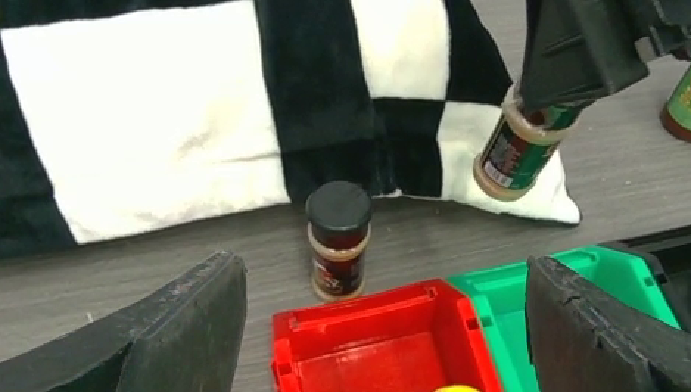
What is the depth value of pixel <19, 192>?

Estimated at 16.2 inches.

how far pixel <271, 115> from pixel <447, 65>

It's about 4.9 inches.

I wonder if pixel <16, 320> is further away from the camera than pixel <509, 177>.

Yes

